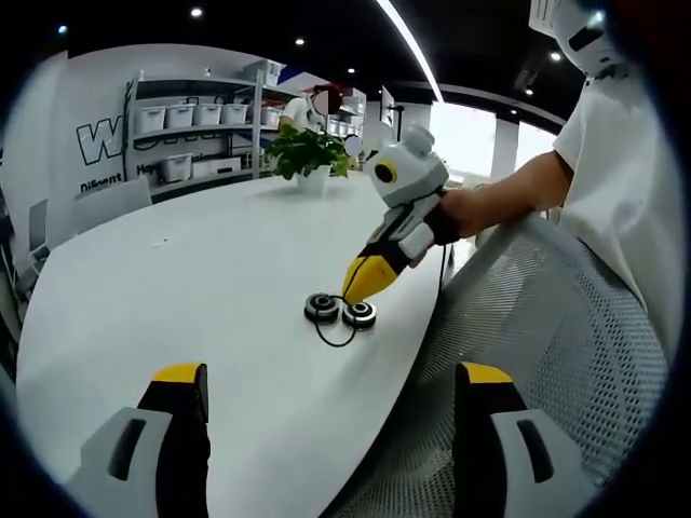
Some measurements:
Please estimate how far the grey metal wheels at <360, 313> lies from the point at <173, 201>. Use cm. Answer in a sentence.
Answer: I'd say 105.2 cm.
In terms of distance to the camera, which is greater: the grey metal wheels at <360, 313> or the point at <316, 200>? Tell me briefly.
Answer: Probably the point at <316, 200>.
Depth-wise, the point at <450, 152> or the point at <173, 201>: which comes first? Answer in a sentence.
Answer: The point at <173, 201> is closest.
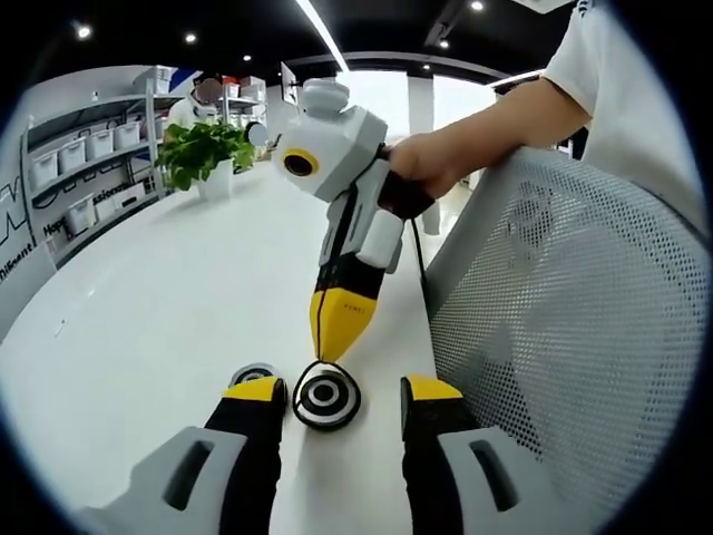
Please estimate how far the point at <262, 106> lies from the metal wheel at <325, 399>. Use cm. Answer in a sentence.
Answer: I'd say 522.1 cm.
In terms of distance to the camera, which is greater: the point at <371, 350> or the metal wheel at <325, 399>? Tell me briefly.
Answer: Probably the point at <371, 350>.
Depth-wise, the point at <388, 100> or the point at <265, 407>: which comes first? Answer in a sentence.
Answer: The point at <265, 407> is closest.
